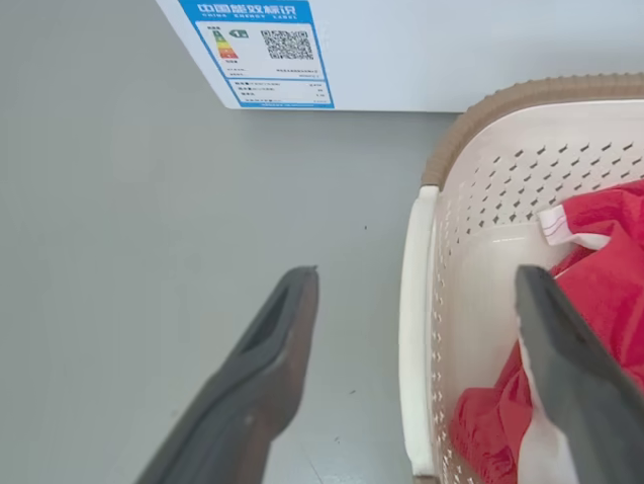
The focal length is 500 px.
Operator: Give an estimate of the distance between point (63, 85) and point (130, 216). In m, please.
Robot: 0.149m.
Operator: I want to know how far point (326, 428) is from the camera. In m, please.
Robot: 0.350m.
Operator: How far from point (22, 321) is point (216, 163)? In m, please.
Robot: 0.182m.
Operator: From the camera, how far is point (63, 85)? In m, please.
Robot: 0.476m.
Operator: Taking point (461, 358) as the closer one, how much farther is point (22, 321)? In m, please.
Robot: 0.104m.
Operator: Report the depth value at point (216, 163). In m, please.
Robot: 0.421m.
